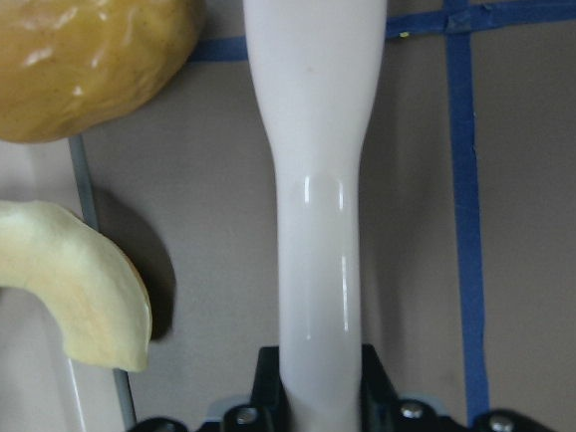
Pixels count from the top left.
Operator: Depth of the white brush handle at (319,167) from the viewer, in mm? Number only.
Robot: 118
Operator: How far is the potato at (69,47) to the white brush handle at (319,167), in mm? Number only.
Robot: 95
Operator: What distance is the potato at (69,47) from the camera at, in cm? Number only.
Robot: 14.8
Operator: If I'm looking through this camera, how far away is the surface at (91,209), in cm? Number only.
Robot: 19.7
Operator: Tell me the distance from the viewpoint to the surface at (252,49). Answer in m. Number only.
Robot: 0.121
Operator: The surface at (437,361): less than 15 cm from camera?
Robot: No
